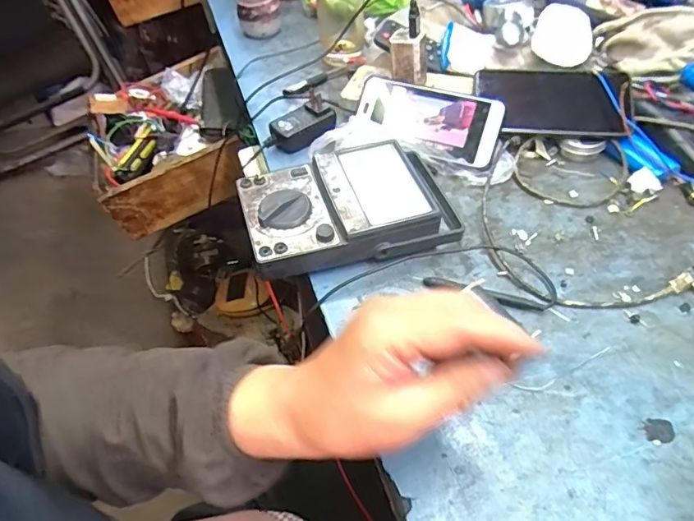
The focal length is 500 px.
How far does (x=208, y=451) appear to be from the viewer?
288mm

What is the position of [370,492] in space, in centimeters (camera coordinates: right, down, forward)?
(3.0, 29.1, 62.5)

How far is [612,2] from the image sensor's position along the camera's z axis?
0.647 meters

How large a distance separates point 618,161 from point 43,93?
82.05 inches

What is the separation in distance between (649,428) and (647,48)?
48.5 centimetres

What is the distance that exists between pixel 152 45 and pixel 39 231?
830 mm

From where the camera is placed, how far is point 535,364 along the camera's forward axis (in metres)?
0.385

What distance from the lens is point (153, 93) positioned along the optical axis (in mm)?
910

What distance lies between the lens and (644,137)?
51.2 cm

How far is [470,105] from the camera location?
0.528 metres

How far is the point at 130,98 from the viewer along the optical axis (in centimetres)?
93.6

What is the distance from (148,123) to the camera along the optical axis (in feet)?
2.835

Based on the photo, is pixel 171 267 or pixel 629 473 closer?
pixel 629 473

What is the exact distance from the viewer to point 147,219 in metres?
0.794

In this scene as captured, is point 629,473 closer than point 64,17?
Yes

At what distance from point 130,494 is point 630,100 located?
59.4 cm

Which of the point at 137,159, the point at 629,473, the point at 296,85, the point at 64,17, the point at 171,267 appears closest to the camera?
the point at 629,473

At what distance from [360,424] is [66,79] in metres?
2.226

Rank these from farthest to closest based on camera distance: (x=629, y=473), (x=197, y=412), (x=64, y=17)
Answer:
(x=64, y=17) → (x=629, y=473) → (x=197, y=412)

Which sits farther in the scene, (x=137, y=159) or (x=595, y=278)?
(x=137, y=159)

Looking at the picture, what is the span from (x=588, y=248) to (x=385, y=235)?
0.193 m

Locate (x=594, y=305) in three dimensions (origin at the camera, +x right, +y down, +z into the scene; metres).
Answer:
(0.208, 0.038, 0.419)

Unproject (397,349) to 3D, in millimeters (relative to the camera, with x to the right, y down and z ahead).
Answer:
(26, 46, 257)
